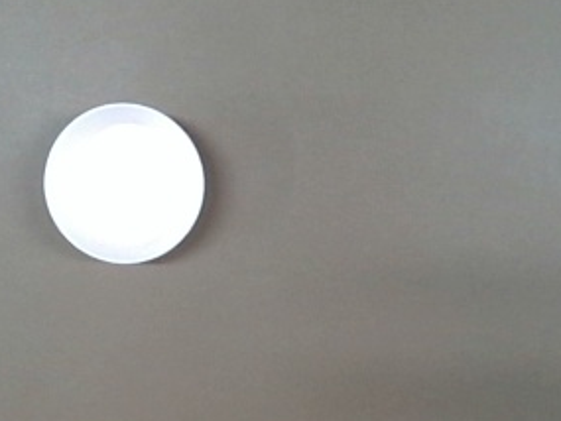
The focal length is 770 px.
Q1. What distance separates the pink bowl at pixel x=123, y=187 from the camera, in centimeters? Return JSON.
A1. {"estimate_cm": 60.5}

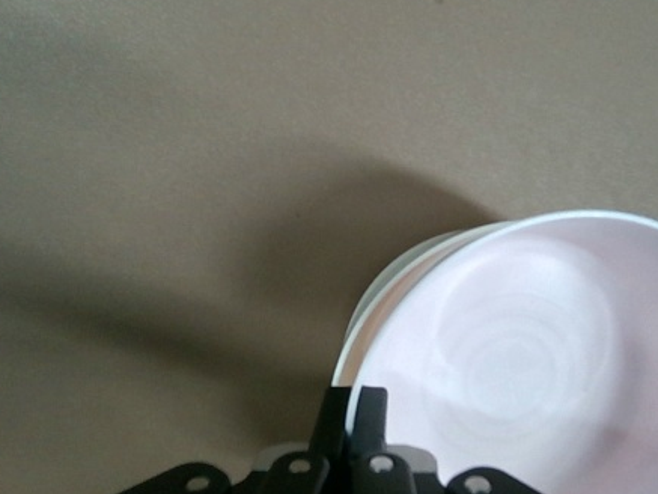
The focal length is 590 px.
Q2. What distance separates the pink bowl at pixel x=581, y=369 from the camera, in centimeters? Return JSON.
A2. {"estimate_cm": 19.5}

